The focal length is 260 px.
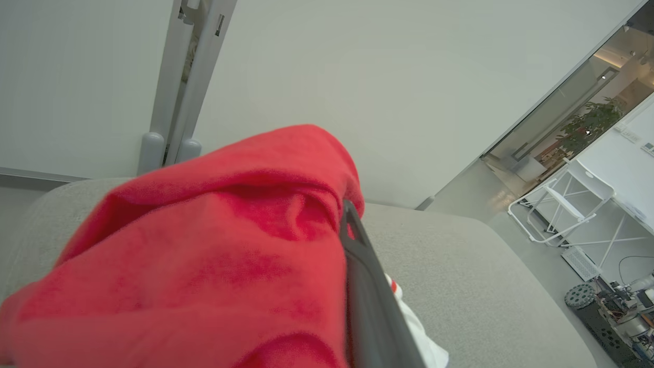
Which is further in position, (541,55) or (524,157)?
(524,157)

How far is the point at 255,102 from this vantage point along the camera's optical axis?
521 mm

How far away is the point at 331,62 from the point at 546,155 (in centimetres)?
436.4

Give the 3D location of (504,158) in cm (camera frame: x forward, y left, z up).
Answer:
(375.4, -261.8, 37.4)

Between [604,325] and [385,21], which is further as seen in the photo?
[604,325]

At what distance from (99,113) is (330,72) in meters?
0.438

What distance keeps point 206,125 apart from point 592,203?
328.8 cm

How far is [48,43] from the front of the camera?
0.357 meters

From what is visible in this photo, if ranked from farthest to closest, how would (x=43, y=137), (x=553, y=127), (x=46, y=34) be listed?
(x=553, y=127)
(x=43, y=137)
(x=46, y=34)

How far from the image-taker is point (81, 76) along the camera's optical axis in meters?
0.402

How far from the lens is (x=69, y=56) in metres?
0.377

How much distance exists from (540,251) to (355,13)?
2674 millimetres

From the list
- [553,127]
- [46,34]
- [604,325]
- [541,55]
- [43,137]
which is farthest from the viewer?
[553,127]

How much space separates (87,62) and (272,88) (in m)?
0.301

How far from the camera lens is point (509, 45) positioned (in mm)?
556

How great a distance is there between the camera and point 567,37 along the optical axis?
0.574 metres

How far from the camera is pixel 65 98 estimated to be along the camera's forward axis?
41.7 centimetres

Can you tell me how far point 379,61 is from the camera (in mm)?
505

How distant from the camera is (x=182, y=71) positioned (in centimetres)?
44.9

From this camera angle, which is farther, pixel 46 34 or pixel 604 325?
pixel 604 325

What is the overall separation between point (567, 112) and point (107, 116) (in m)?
4.751

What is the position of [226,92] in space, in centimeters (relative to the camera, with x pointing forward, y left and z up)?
(49.2, 19.5, 17.8)

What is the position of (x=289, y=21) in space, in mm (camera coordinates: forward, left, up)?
(419, 61, 270)
